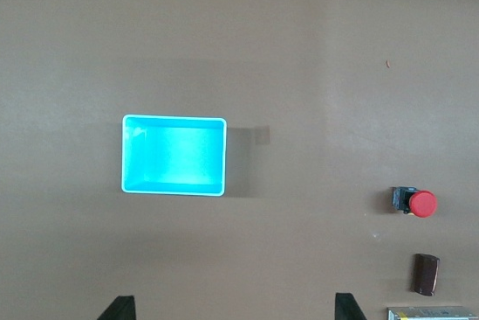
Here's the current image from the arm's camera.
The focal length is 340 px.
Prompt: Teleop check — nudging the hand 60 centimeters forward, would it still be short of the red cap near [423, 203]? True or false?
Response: false

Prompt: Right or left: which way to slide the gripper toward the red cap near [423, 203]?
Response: right

